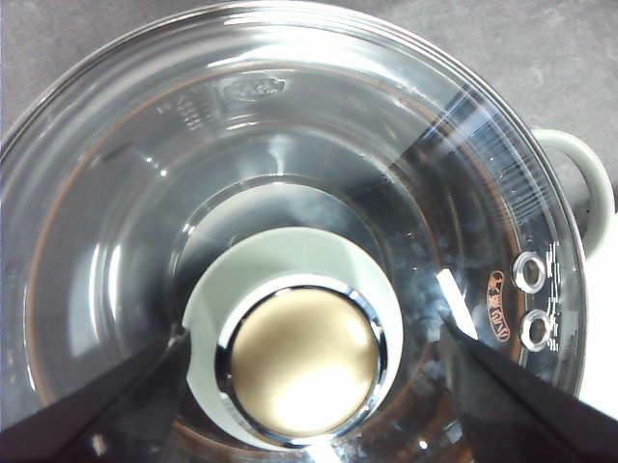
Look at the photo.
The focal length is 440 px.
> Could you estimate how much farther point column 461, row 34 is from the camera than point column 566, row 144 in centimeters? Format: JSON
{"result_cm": 12.5}
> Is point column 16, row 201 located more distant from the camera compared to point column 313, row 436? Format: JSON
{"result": true}
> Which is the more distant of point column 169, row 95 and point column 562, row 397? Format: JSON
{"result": "point column 169, row 95"}
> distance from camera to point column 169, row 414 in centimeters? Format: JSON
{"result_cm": 11.0}
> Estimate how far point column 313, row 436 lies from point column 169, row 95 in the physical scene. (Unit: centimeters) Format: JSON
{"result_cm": 13.6}
